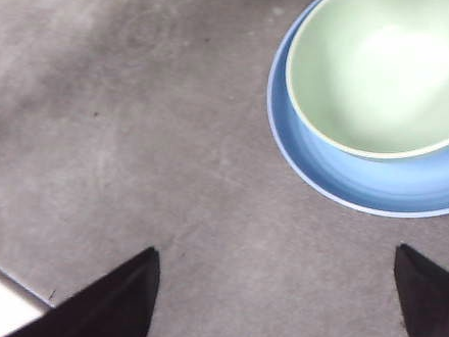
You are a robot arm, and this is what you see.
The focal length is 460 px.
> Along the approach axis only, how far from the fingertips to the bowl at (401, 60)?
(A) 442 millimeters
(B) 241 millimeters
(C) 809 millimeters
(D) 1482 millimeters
B
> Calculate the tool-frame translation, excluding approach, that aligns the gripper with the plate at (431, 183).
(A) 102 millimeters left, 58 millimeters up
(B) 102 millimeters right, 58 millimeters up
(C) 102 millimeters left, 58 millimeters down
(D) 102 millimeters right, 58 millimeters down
D
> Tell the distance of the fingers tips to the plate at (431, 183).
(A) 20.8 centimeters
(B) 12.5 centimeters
A
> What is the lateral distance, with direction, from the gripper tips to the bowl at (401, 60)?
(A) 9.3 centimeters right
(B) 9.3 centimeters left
A
